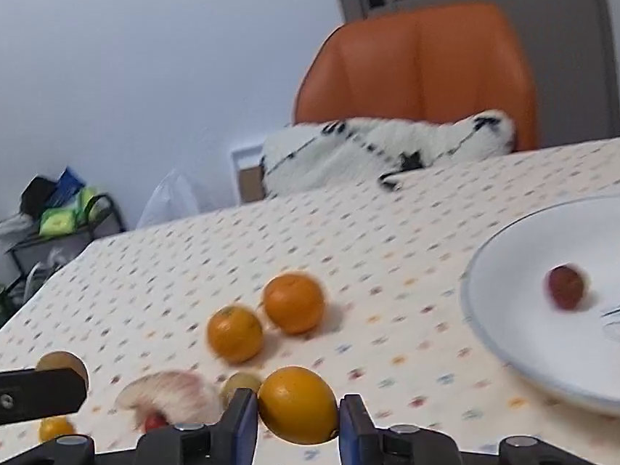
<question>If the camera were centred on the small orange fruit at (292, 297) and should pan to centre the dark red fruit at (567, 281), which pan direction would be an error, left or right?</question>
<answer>Left</answer>
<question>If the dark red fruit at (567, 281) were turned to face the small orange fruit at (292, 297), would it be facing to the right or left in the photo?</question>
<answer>Left</answer>
